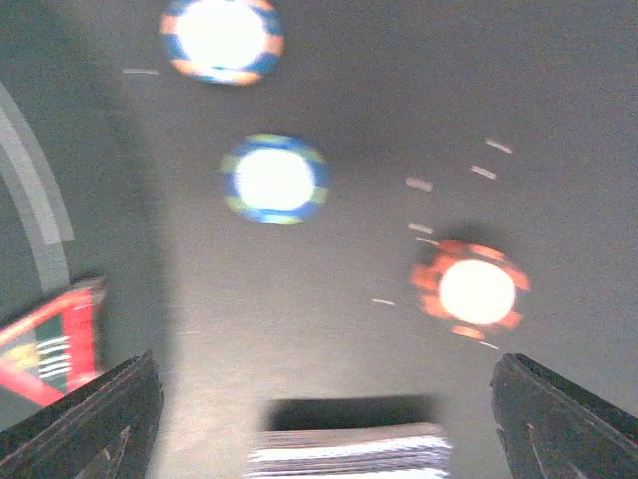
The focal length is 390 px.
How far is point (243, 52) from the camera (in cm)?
17.0
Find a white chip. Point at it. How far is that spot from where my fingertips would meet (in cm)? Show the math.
Where the fingertips would meet: at (326, 376), depth ≈ 9.6 cm
White chip: at (477, 291), depth ≈ 16.8 cm
Forward = object depth − fingertip depth = 16.8 − 9.6 = 7.2 cm
Right of the fingertips ≈ 6.7 cm
Down from the fingertips ≈ -1.1 cm
Distance = √(forward² + right² + down²) = √(7.2² + 6.7² + (-1.1)²) = 9.9 cm
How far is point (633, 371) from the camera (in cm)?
19.1
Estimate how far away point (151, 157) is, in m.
0.180
